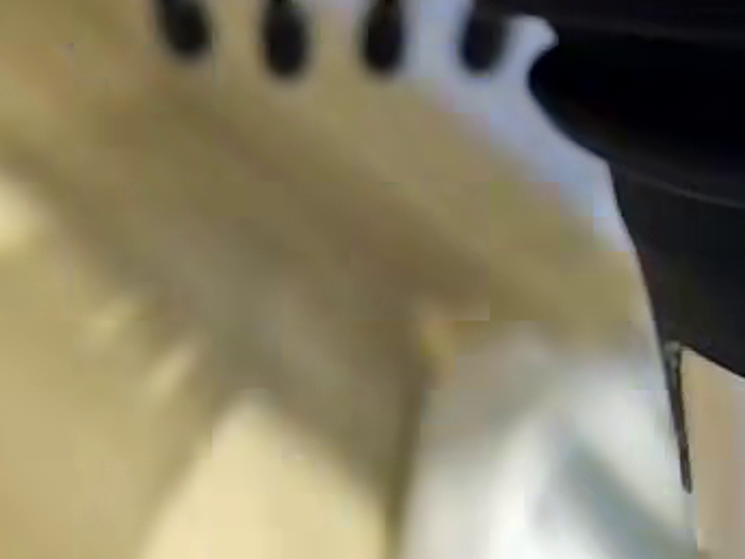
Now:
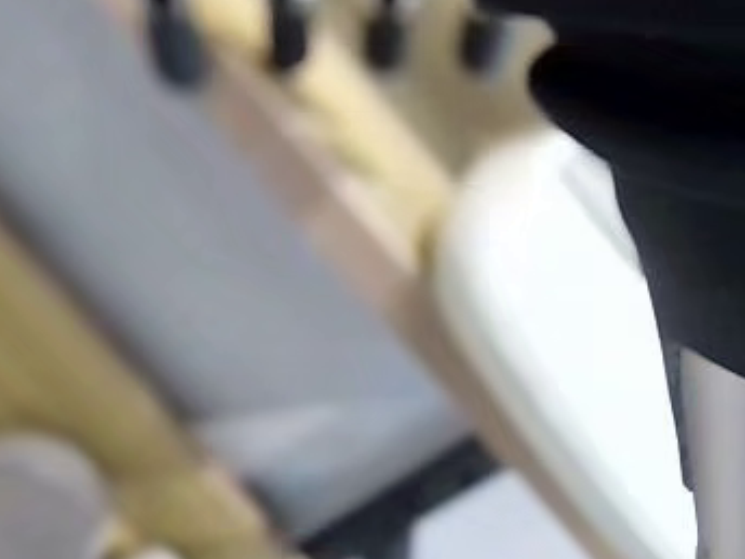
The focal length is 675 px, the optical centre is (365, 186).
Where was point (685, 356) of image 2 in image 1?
on the gripper
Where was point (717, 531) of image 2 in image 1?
on the gripper
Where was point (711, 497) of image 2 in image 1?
on the gripper
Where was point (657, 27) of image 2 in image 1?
on the gripper
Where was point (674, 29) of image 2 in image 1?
on the gripper
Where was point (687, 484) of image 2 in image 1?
on the gripper
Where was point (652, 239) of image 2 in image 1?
on the gripper
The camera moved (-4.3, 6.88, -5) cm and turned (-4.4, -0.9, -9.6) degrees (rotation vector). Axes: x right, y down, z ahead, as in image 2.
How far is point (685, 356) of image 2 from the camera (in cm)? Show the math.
Same point in image 1: it moves with the camera, so can't triangulate
Depth by eye ~ 8.8 cm
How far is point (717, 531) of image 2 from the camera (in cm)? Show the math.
Same point in image 1: it moves with the camera, so can't triangulate
Depth by eye ~ 9.8 cm
